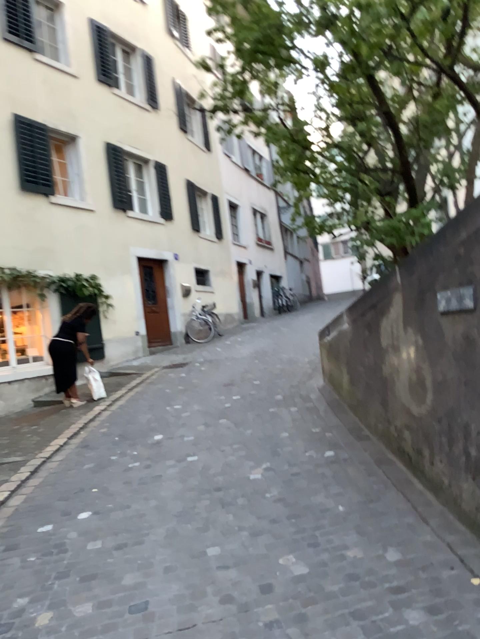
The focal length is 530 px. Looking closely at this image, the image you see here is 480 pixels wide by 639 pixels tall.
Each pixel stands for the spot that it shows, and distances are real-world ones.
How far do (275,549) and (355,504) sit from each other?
0.66 meters

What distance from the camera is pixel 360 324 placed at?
188 inches

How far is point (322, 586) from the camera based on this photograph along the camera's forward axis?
250 centimetres

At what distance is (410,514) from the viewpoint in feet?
10.1

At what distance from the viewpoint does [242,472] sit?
13.6ft

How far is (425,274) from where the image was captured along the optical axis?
316 centimetres

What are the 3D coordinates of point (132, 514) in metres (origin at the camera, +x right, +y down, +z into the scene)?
(-0.74, 1.41, 3.69)

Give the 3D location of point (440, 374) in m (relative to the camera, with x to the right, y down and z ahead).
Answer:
(1.17, 0.36, 3.08)

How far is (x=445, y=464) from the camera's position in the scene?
3.07 metres

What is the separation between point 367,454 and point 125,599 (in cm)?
215

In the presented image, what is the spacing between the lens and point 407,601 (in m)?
2.31

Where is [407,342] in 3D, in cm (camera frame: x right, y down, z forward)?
(115, 20, 361)

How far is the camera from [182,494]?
3.90 metres

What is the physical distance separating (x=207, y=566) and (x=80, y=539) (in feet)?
3.41

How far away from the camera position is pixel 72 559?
317 centimetres
